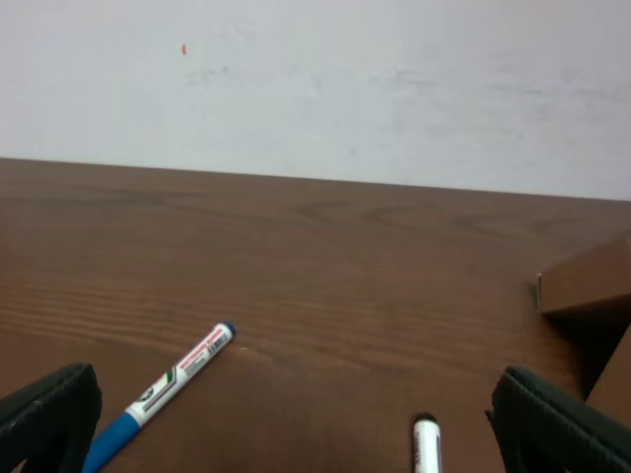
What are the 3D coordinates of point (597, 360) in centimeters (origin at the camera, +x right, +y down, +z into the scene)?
(22.3, 9.8, 34.7)

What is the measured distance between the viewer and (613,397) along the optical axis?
0.27m

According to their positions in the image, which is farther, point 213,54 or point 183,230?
point 213,54

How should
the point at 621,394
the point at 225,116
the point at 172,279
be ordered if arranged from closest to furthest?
the point at 621,394
the point at 172,279
the point at 225,116

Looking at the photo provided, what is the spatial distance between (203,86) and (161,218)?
0.20m

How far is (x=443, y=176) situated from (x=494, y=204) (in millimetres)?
78

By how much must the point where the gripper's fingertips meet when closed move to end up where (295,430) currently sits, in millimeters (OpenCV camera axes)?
(-7, 91, 178)

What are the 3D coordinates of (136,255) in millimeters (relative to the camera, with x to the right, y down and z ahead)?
(-186, 20, 432)

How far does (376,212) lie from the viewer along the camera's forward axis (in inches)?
21.50

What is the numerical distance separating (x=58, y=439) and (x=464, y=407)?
0.28 metres

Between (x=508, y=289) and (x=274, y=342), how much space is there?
236 millimetres

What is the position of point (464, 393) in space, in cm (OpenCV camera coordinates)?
(10.6, 11.2, 30.9)

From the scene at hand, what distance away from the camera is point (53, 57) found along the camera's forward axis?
0.56 metres

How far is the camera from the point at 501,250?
48.4 centimetres

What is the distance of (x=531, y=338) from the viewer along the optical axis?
36.4 centimetres

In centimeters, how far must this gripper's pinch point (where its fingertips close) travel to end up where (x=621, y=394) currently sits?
26.1

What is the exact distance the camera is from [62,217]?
493 millimetres

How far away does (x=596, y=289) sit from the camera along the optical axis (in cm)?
30.1

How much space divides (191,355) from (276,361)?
0.210 feet

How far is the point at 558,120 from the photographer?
0.56 m

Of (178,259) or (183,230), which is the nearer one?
(178,259)

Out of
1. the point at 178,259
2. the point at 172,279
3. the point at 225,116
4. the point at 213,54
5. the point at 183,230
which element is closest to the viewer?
the point at 172,279

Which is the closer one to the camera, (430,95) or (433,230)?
(433,230)

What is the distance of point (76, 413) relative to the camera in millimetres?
86

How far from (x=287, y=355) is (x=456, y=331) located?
0.14 m

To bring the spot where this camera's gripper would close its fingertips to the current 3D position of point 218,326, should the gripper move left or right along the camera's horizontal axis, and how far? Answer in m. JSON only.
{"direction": "left", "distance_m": 0.069}

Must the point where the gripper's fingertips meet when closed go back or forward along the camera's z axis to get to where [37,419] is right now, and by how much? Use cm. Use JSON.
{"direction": "back", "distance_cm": 2.3}
